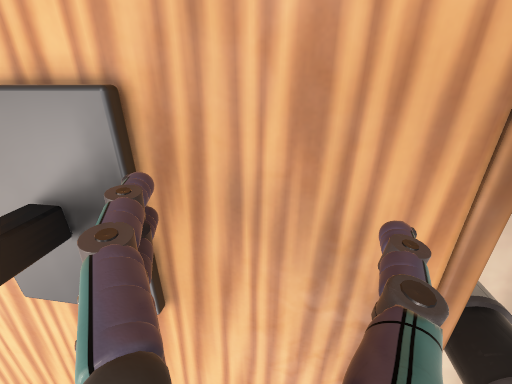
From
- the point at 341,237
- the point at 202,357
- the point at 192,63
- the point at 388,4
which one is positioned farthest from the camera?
the point at 202,357

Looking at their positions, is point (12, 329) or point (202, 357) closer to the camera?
point (202, 357)

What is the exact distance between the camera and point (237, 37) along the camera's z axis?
13.6 cm

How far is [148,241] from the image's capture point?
81 mm

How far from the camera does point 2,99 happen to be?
157mm

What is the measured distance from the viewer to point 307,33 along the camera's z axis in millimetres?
130

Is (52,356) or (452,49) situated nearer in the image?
(452,49)

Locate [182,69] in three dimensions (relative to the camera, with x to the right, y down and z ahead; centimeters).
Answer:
(-4.5, -7.5, 14.7)

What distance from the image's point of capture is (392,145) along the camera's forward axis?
0.482ft

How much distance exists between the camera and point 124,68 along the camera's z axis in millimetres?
152

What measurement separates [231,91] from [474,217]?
0.178 metres

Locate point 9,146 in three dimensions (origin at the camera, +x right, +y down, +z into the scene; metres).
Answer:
(-0.176, -0.032, 0.171)

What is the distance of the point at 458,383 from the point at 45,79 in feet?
7.302

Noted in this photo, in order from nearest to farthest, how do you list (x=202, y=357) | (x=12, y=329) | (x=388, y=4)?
(x=388, y=4)
(x=202, y=357)
(x=12, y=329)

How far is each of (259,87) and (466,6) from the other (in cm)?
10.7

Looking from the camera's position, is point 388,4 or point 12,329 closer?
point 388,4

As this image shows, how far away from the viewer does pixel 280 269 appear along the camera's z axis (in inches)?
7.85

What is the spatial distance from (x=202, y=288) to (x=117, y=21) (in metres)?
0.209

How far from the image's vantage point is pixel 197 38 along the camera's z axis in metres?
0.139

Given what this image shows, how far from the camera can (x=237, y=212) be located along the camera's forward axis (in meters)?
0.183

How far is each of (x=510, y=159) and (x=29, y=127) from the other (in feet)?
0.997

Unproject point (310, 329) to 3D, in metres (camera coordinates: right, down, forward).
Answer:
(0.051, 0.128, 0.223)

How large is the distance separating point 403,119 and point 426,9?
0.053m
